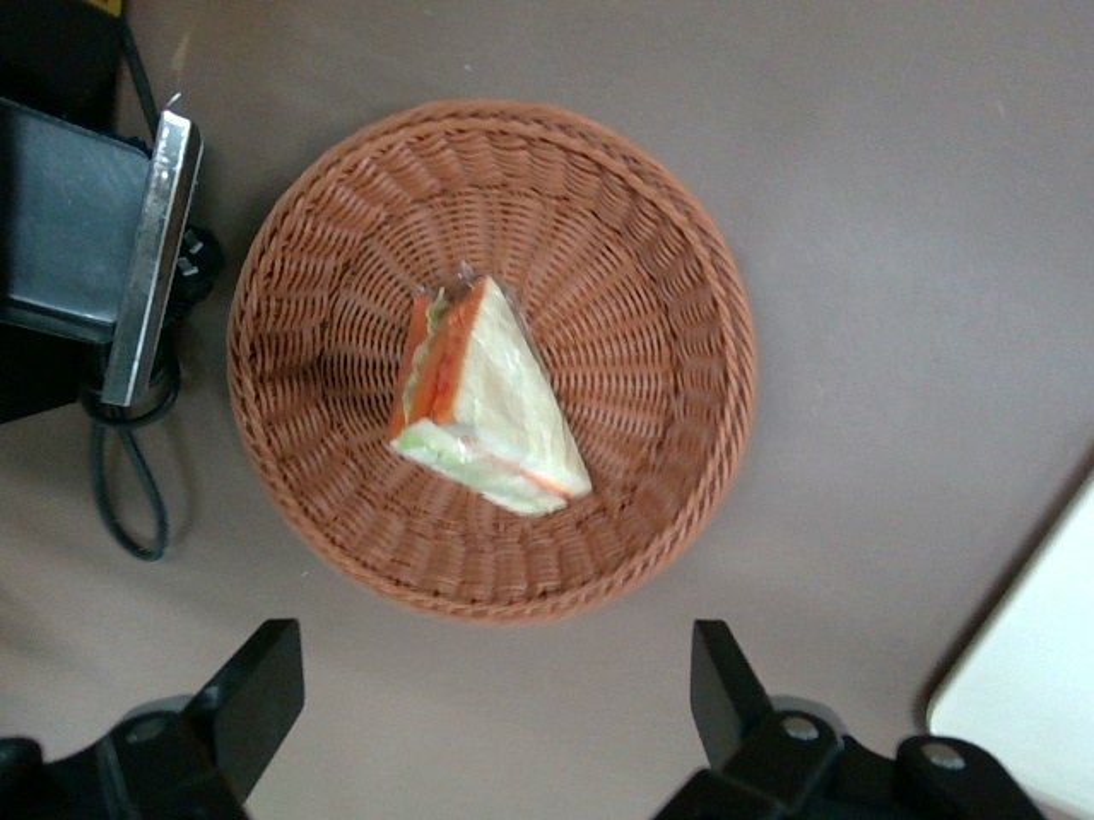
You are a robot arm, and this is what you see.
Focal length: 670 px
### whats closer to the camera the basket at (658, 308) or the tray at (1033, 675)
basket

